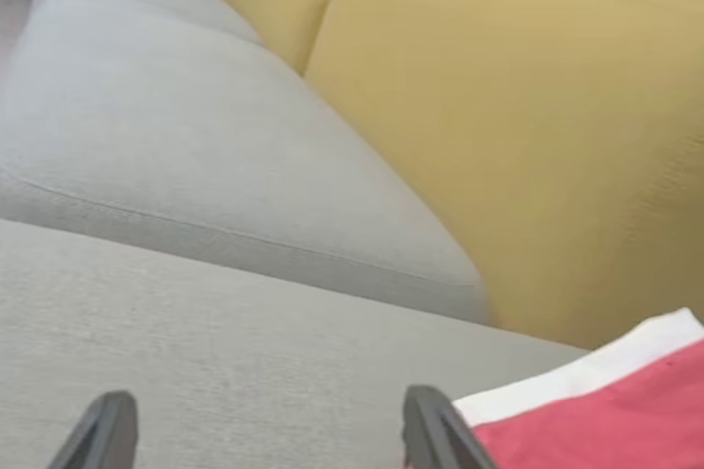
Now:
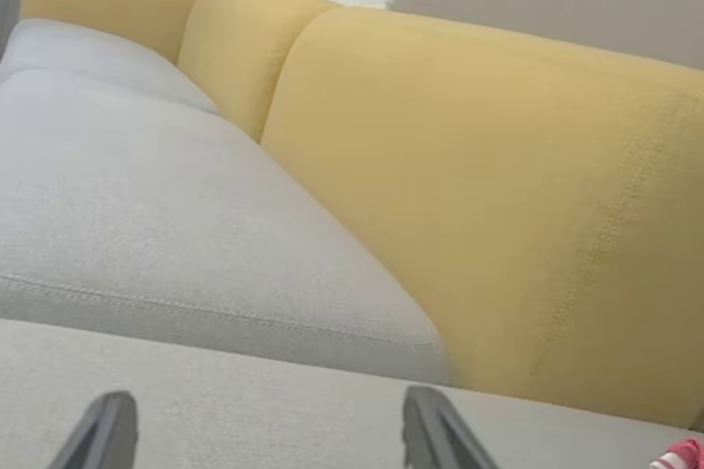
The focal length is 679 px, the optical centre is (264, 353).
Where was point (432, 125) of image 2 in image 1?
[487, 61]
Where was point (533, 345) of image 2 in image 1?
[577, 292]
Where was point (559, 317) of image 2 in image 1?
[607, 265]
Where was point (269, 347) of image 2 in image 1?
[307, 278]
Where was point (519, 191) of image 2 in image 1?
[576, 132]
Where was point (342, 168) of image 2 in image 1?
[388, 104]
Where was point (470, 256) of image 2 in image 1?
[518, 199]
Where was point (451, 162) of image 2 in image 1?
[505, 100]
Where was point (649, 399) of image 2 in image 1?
hidden
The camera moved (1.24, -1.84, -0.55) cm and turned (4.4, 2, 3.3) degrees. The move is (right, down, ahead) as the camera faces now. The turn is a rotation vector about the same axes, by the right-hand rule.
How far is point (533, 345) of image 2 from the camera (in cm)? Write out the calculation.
In image 1: (577, 292)
Lens distortion: small
With the camera's turn undone = (577, 292) rotated by (-4.4, -2, -3.3) degrees = (545, 328)
Parallax in y = 328 - 345 = -17 px
Pixels from centre = 328 - 353 = -25 px
Depth = (focal length × move down - pixels from centre × move ahead) / parallax = (679 × (-1.84) - (-25) × (-0.55)) / (-17) = (-1249.36 - 13.75) / (-17) = -1263.11 / (-17) = 74.3 cm
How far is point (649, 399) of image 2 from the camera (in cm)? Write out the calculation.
In image 1: hidden, so can't triangulate
Depth ≈ 78.3 cm
